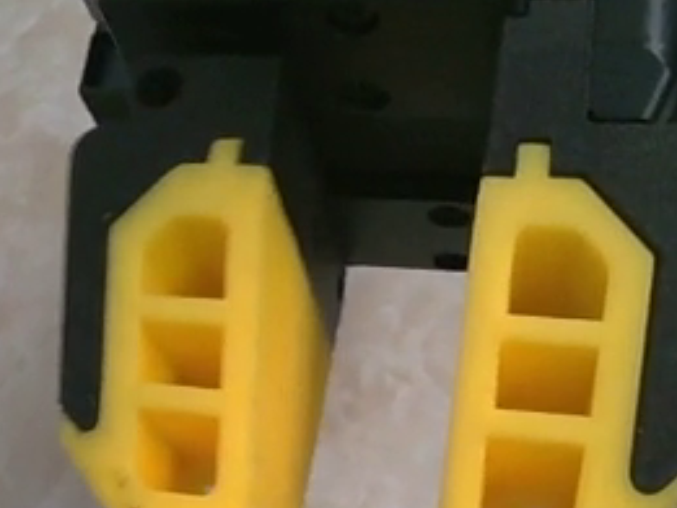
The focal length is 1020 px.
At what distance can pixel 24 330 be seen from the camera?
0.430 meters

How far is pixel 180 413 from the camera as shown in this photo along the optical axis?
0.394ft

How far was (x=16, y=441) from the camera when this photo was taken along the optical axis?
15.45 inches

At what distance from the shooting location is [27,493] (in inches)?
14.79

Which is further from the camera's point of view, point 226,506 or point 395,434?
point 395,434

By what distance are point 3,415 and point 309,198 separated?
0.967 feet

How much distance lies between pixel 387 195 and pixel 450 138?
18mm

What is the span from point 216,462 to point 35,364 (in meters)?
0.310

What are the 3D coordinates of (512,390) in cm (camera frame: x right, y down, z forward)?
(2.0, 1.6, 12.1)

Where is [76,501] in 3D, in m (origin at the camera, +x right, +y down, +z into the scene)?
(-0.099, 0.093, 0.371)

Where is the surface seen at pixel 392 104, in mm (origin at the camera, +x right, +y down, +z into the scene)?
(7, -20, 142)

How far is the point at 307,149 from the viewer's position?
14.7 cm

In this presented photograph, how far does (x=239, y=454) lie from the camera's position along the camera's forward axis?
118 millimetres

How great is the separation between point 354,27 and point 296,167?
0.067ft

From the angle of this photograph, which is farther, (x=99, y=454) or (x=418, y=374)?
(x=418, y=374)

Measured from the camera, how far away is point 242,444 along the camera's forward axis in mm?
118

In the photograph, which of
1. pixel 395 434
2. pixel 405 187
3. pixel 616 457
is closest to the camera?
pixel 616 457

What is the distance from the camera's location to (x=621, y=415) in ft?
0.364

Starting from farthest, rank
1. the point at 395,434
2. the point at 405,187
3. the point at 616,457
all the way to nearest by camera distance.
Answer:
the point at 395,434
the point at 405,187
the point at 616,457

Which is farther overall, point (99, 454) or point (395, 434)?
point (395, 434)

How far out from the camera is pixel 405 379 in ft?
1.259

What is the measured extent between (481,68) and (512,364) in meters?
0.039

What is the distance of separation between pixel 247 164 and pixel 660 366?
5.2cm
